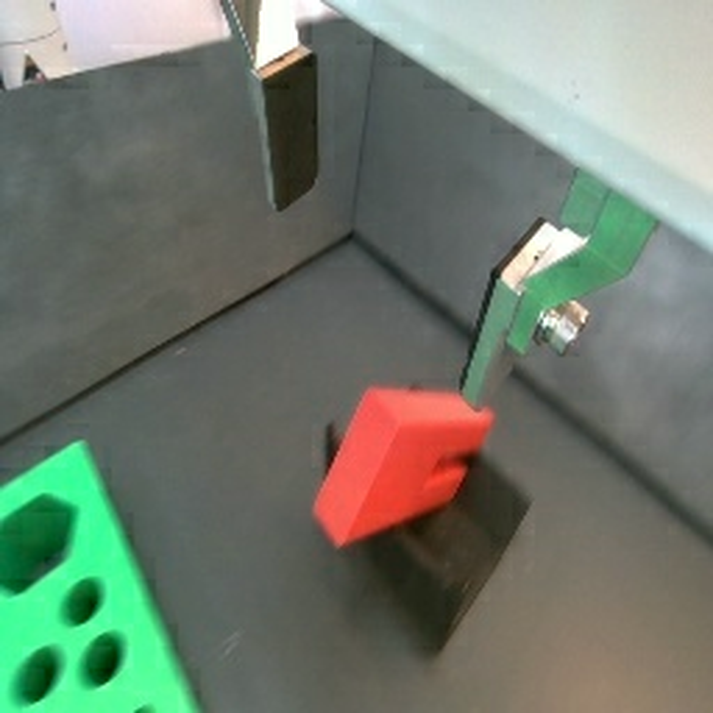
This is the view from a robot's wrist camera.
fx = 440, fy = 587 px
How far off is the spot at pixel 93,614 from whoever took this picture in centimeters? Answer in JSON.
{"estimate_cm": 27.6}
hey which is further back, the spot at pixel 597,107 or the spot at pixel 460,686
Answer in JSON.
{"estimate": "spot at pixel 460,686"}
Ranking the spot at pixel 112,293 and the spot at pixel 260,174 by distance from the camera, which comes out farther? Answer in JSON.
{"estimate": "spot at pixel 260,174"}
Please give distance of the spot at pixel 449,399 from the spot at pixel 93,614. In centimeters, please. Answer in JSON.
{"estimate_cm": 25.7}
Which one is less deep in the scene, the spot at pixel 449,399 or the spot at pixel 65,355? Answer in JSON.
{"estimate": "spot at pixel 449,399"}
